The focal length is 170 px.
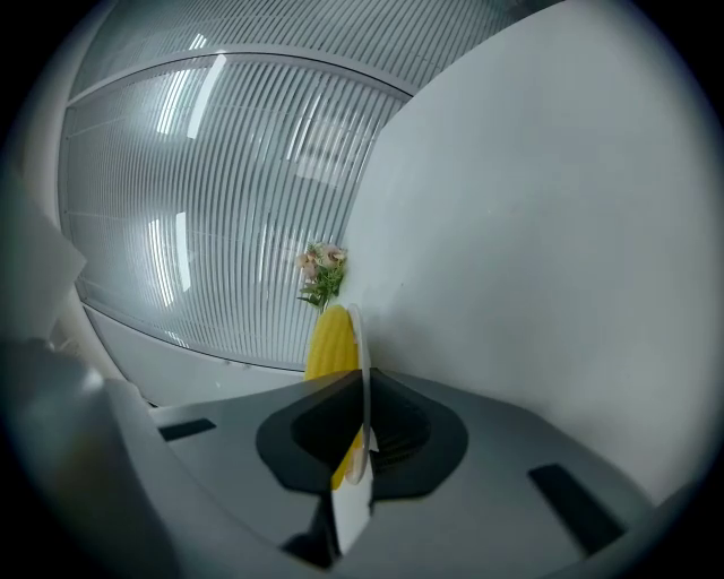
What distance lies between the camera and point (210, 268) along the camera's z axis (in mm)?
434

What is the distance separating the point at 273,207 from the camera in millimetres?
399

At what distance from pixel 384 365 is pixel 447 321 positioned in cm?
7.0

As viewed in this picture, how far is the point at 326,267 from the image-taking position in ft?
1.139

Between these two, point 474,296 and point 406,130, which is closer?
point 474,296

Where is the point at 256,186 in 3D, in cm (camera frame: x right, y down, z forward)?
(-27.9, -26.3, 36.2)

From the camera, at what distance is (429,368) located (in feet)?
0.273

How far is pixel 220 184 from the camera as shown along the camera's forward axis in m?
0.332

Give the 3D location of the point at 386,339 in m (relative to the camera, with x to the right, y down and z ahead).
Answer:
(0.018, 0.042, 0.133)

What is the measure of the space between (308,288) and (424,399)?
0.376 meters

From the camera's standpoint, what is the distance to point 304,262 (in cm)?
39.1

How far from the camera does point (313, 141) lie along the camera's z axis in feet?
1.117

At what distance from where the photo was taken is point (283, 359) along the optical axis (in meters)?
0.676

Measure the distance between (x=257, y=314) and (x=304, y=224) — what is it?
0.363m

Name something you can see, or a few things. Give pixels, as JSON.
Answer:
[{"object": "plate", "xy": [364, 355]}]

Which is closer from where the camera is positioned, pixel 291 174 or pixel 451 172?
pixel 451 172

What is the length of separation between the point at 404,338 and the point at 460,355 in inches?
1.86

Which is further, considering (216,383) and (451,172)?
(216,383)
